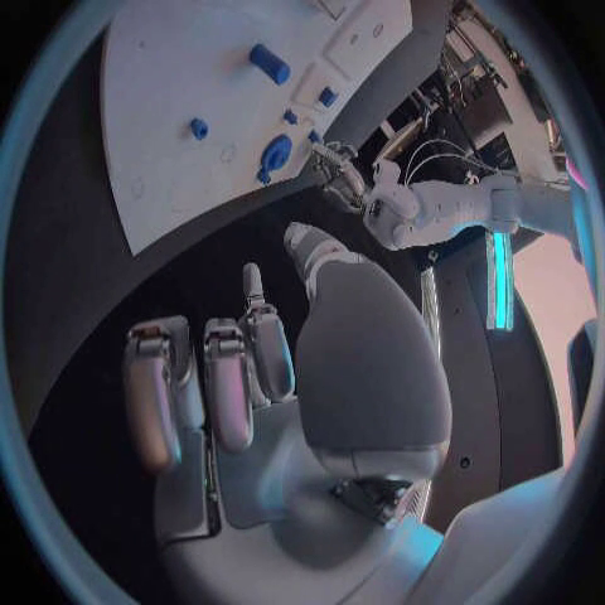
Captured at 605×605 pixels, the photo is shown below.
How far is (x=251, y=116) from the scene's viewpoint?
15.4 centimetres

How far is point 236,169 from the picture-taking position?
0.718ft

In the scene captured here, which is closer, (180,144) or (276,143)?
(180,144)

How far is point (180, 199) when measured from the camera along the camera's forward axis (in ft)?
0.569

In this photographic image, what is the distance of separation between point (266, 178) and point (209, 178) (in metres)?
0.116

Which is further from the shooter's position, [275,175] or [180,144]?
[275,175]

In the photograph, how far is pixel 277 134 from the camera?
217 mm

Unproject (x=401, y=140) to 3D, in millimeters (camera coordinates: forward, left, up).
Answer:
(1057, -906, 1127)

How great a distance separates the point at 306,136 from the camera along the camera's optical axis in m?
0.275

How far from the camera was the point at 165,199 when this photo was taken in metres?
0.151

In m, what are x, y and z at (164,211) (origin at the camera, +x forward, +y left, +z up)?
(0.162, 0.164, 0.090)

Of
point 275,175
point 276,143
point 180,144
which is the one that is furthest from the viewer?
point 275,175

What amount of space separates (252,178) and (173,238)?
16.2cm

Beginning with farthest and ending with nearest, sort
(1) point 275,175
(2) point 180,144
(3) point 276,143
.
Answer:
(1) point 275,175 → (3) point 276,143 → (2) point 180,144

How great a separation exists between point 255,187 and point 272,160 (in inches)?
2.68

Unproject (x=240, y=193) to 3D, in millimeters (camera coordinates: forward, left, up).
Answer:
(278, 104, 160)

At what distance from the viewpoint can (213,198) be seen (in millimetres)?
229

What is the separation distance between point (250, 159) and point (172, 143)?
13.8 cm

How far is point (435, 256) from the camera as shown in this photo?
87.59 inches

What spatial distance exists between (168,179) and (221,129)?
0.238ft

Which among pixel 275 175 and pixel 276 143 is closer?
pixel 276 143

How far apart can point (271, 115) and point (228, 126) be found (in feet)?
0.221

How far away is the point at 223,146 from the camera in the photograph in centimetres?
16.4
